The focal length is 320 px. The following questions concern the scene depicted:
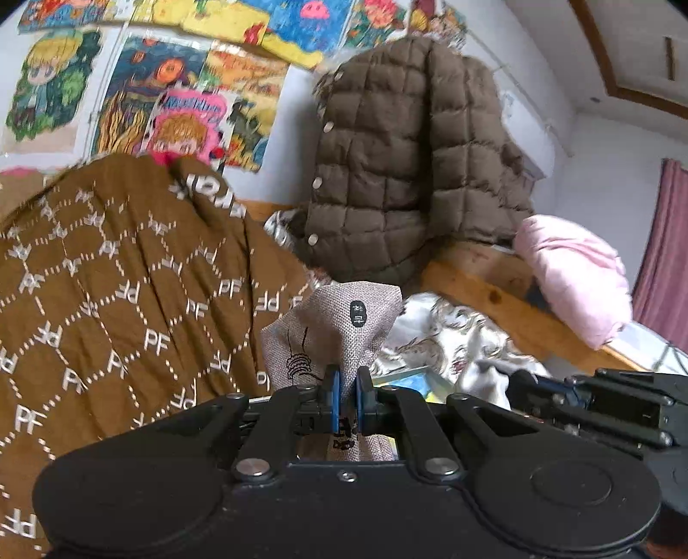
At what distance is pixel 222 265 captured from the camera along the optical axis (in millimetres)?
447

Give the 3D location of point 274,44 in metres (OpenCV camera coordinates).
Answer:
(-0.225, -0.765, 0.747)

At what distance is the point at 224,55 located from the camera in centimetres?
69.2

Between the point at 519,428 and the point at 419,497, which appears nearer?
the point at 419,497

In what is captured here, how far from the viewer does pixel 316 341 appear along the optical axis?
151mm

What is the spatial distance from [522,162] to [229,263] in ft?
2.781

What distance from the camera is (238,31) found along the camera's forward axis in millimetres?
665

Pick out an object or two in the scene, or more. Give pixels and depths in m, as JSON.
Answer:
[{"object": "brown puffer jacket", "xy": [409, 172], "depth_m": 0.667}, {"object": "pink pillow", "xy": [575, 275], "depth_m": 0.443}, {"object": "wooden bed rail", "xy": [495, 301], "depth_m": 0.572}, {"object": "white floral sheet", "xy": [443, 339], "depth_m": 0.519}, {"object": "brown patterned quilt", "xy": [108, 301], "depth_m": 0.316}, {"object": "grey woven drawstring pouch", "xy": [333, 328], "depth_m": 0.145}]

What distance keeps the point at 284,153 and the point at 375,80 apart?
41.8 centimetres

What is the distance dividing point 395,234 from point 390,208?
0.239ft

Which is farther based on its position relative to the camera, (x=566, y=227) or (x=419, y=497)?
(x=566, y=227)

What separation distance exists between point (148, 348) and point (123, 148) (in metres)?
0.672

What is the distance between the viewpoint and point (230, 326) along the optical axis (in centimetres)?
40.2

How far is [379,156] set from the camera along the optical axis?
662 mm

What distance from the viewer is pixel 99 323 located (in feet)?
0.963

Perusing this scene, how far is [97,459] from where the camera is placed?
48 millimetres

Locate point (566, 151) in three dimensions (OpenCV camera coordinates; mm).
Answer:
(1982, -1300, 2206)

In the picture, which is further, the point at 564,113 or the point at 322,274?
the point at 564,113
